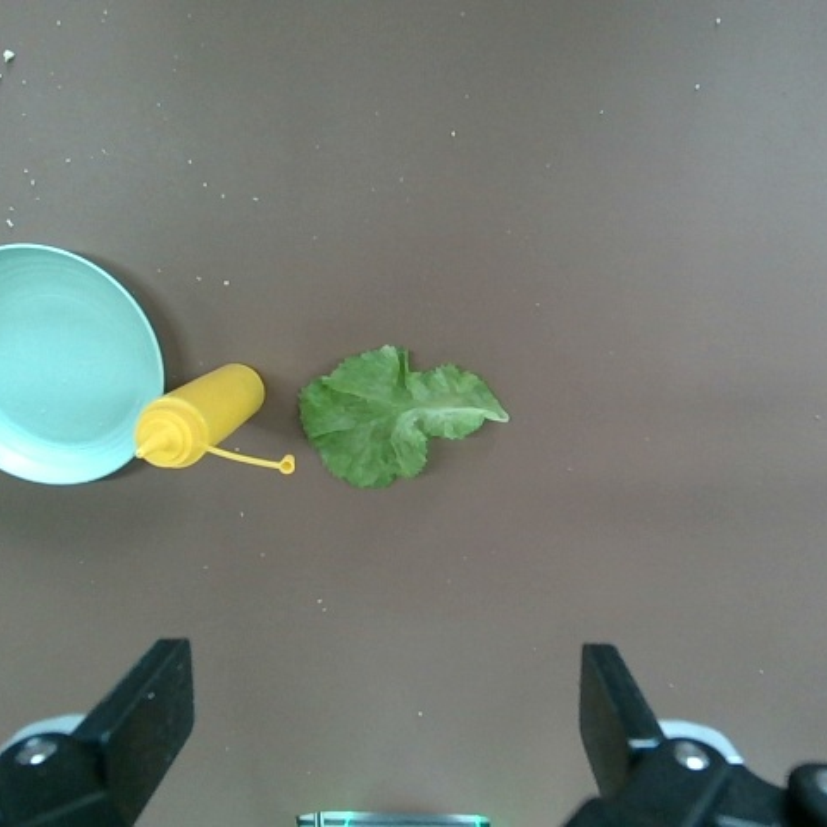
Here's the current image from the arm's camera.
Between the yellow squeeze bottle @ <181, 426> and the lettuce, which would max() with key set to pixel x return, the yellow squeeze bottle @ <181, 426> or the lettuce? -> The lettuce
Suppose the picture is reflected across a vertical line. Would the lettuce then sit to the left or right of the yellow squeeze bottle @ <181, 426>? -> Left
